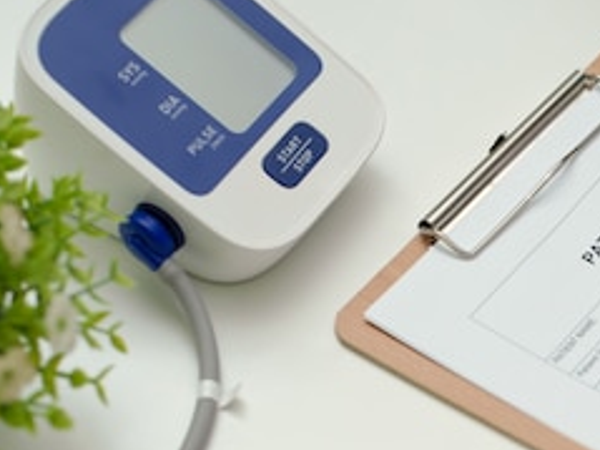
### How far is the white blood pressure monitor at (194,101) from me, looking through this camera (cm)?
approx. 102.7 centimeters

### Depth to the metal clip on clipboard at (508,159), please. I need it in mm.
approx. 1081 millimeters

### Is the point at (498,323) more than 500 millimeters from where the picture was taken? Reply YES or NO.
YES

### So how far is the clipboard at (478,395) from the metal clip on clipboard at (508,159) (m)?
approx. 0.127 meters

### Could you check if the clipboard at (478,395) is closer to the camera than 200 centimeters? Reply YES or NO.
YES

